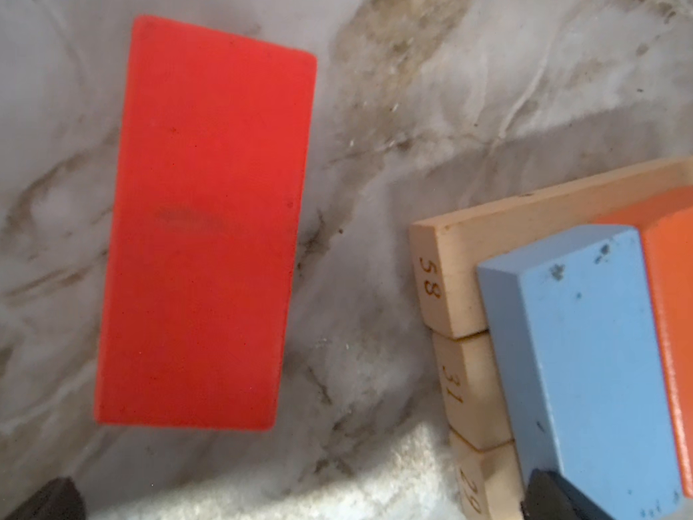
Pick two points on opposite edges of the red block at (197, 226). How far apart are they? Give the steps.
Actual span ≈ 3.0 cm
Opposite edges: (112, 217), (295, 237)
Apparent span = sqrt((295 - 112)^2 + (237 - 217)^2) = 184 px
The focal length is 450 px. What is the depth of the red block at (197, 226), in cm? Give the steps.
Depth = focal length * actual span / apparent span = 450 * 3.0 / 184 = 7.3 cm
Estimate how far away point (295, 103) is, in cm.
7.8
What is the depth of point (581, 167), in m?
0.122
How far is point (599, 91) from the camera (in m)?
0.121
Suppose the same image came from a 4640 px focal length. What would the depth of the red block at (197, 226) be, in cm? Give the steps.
Depth = focal length * actual span / apparent span = 4640 * 3.0 / 184 = 75.7 cm
